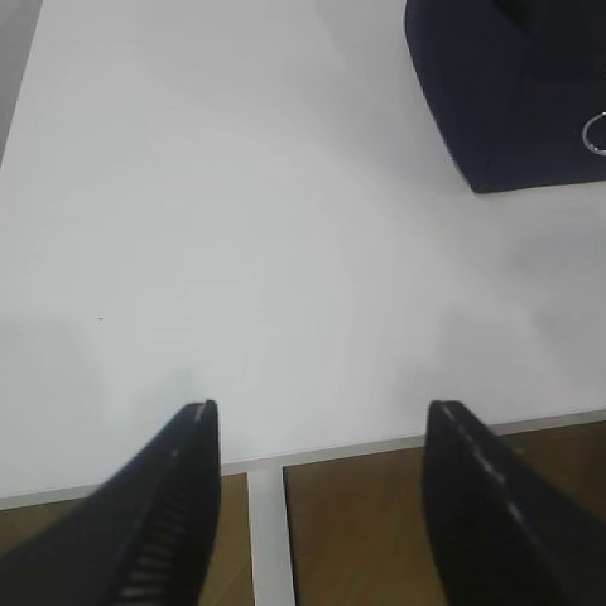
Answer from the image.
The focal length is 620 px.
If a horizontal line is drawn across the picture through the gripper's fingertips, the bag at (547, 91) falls above it.
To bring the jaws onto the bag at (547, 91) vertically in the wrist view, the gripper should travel 4.6 cm up.
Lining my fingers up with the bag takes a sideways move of 13.3 cm right.
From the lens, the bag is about 36.2 cm away.
